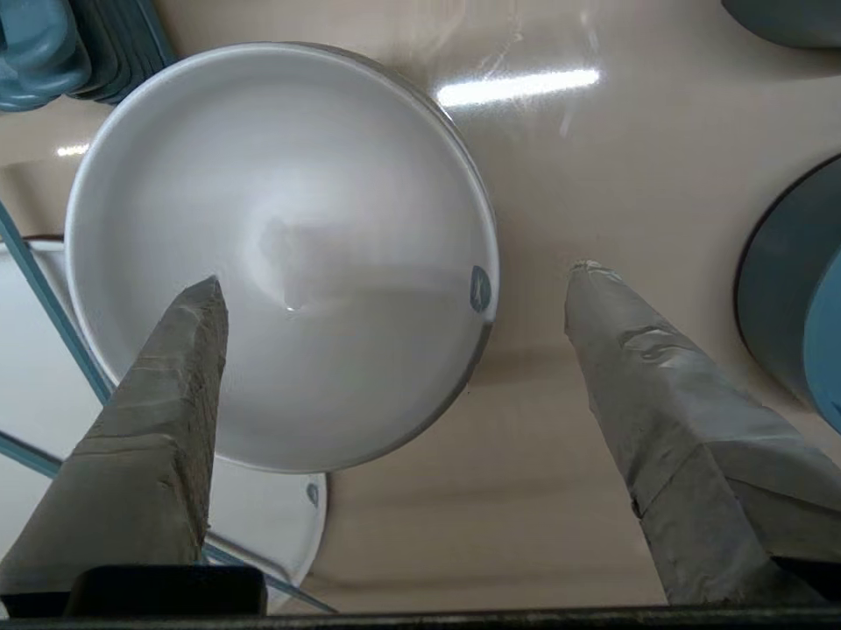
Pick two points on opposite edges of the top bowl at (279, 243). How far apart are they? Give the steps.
True size ≈ 11.9 cm
Endpoints: (110, 116), (464, 382)
Apparent size = √((464 − 110)² + (382 − 116)²) = 443 px
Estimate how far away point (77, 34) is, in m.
0.156
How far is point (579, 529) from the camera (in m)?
0.312
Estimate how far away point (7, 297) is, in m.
0.266
